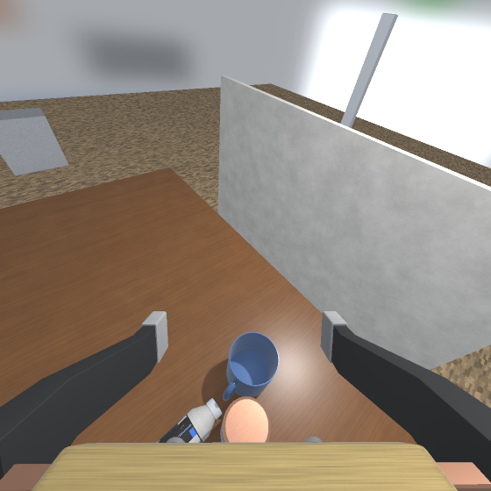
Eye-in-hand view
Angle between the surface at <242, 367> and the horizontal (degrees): 0 degrees
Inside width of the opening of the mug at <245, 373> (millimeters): 84 mm
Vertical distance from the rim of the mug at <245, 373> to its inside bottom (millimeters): 91 mm
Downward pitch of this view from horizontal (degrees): 46 degrees
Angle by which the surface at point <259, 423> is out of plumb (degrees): 90 degrees
